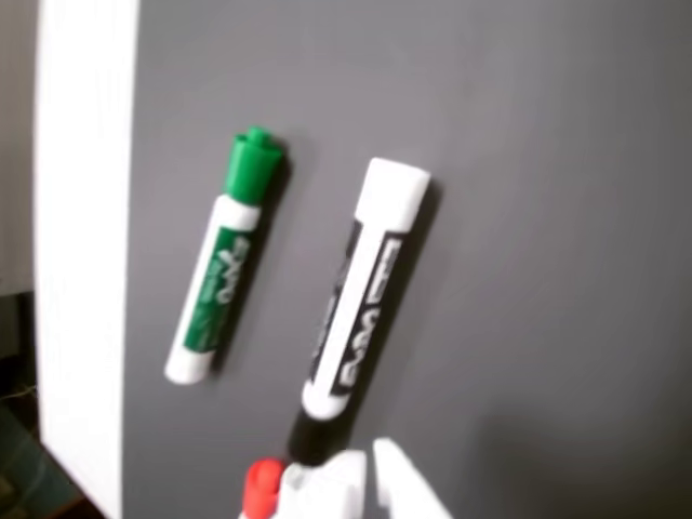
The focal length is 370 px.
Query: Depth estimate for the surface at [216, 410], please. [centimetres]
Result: 20.0cm.
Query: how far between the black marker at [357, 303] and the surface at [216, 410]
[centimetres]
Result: 12.4cm.
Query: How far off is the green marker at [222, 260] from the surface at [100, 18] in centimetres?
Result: 16.8cm.
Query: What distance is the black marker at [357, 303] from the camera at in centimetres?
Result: 12.3cm.
